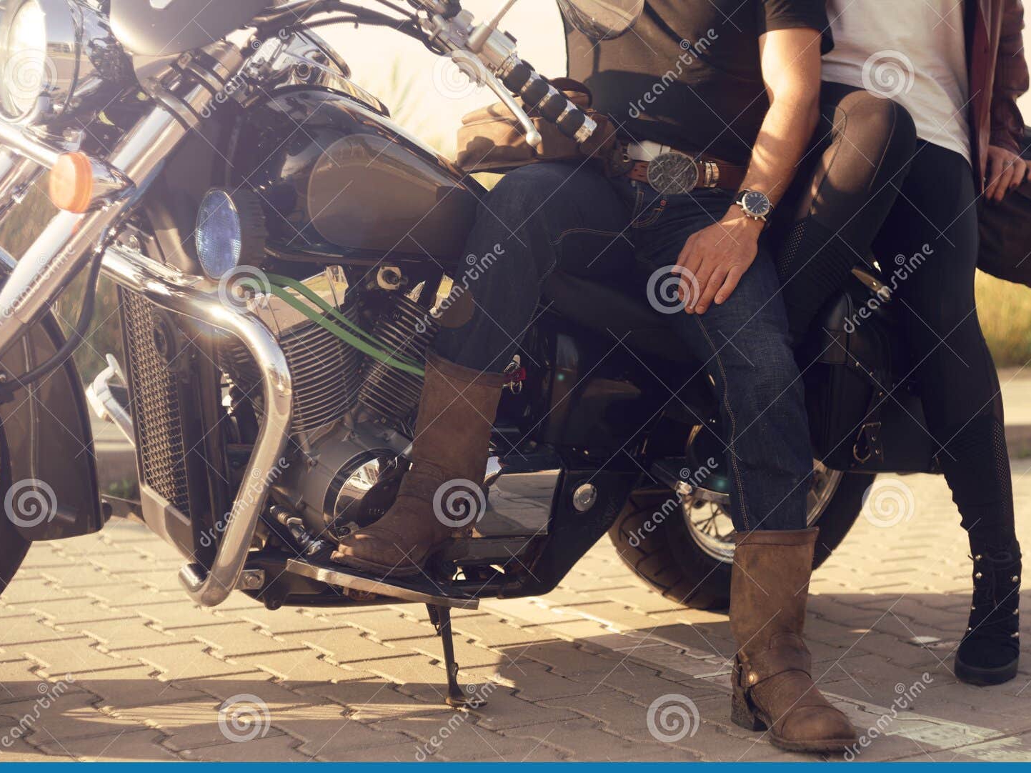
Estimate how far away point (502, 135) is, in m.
2.94
